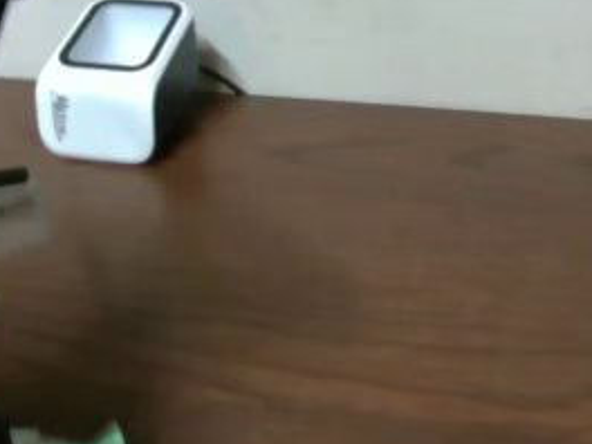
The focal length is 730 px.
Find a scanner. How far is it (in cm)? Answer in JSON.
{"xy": [113, 79], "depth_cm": 48.4}
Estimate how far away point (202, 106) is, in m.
0.597
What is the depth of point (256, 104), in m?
0.599
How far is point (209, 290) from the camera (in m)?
0.389
